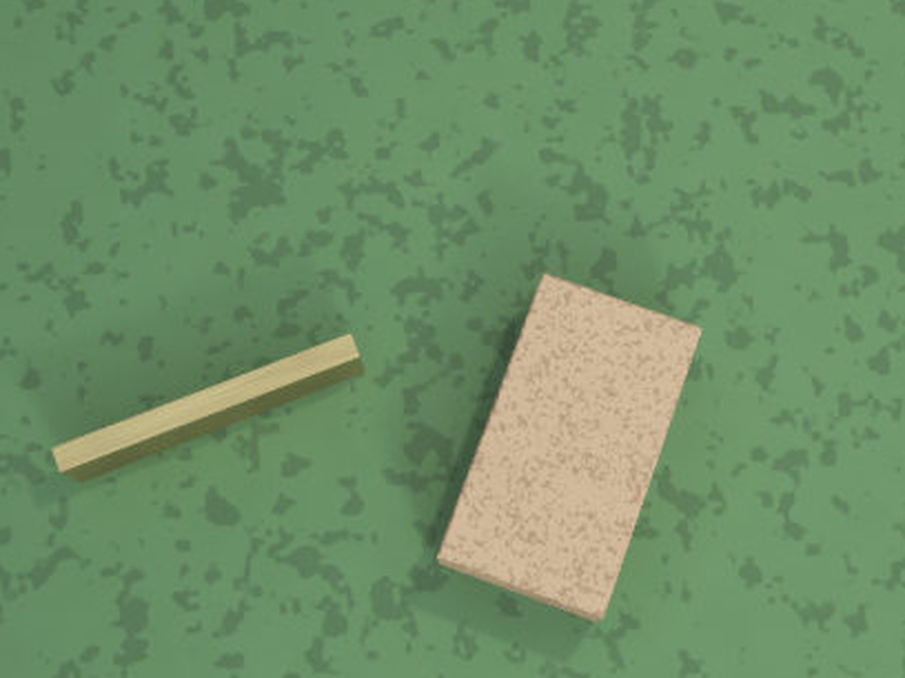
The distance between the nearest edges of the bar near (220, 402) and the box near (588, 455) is 5.0 cm.
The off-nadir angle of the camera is 15°.
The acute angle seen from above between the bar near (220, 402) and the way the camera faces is 73°.
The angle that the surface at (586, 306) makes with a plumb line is 90°.
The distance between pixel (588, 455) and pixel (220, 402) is 12.7 cm.
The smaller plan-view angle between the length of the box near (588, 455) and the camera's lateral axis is 69°.
